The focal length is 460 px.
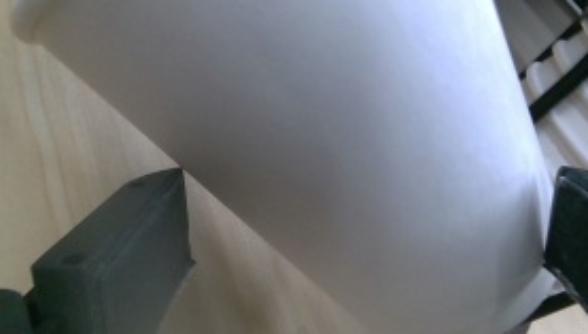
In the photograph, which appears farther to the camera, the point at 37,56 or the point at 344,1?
the point at 37,56

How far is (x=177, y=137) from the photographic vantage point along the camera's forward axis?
3.23 inches

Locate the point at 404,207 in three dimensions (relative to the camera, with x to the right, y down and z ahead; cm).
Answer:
(2.0, 0.7, 8.1)

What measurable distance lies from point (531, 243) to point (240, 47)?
0.07 m

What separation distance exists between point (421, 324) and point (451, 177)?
2.42 inches

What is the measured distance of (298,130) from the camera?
0.07 meters

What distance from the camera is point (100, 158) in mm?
160

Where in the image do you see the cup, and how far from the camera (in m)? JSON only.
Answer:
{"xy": [304, 101], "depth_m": 0.069}

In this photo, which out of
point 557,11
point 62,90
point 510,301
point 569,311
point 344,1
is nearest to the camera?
point 344,1

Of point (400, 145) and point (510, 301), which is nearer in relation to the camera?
point (400, 145)

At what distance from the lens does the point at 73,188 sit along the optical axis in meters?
0.15

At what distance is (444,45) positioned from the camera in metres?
0.07

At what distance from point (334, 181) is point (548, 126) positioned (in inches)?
4.58

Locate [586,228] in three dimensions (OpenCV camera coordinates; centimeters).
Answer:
(5.4, 1.1, 8.1)

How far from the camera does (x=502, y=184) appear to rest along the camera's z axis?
8.3cm

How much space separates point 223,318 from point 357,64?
108mm

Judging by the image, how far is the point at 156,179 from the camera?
0.307 ft

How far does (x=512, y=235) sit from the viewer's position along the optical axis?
9.0cm
